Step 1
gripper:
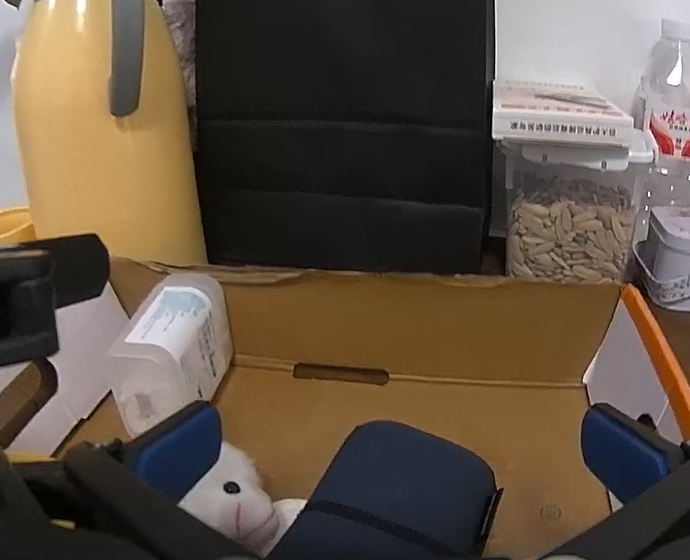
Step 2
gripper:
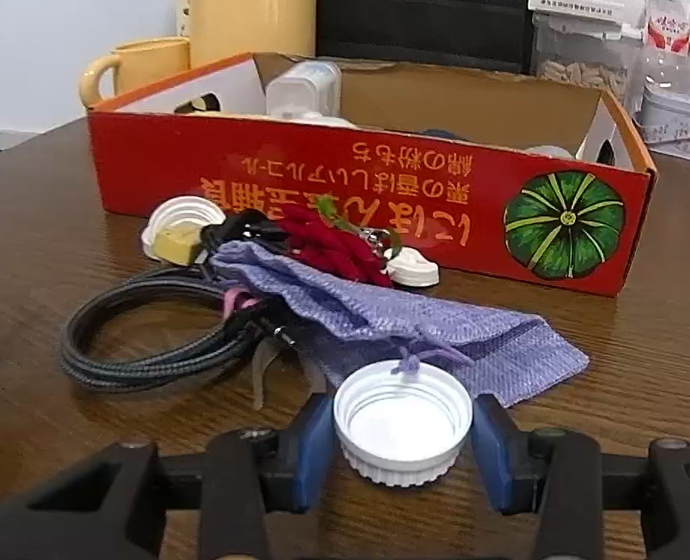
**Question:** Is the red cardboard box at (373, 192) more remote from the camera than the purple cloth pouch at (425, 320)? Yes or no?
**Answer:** Yes.

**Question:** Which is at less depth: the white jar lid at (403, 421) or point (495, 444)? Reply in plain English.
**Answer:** The white jar lid at (403, 421) and point (495, 444) differ in depth, and the closer of them is point (495, 444).

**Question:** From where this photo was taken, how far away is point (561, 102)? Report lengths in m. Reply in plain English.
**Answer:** Measured from the camera, point (561, 102) is 0.426 m away.

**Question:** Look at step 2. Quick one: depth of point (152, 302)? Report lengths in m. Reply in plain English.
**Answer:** Seen from the camera, point (152, 302) lies at a depth of 0.259 m.

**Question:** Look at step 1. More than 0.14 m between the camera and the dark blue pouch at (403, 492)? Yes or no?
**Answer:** Yes.

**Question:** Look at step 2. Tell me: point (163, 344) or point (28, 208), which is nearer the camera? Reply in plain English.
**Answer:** Of the two, point (163, 344) and point (28, 208), the one nearest the camera is point (163, 344).

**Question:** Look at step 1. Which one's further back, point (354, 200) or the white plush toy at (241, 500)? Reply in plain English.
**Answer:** From the camera's viewpoint, the farther of point (354, 200) and the white plush toy at (241, 500) is point (354, 200).

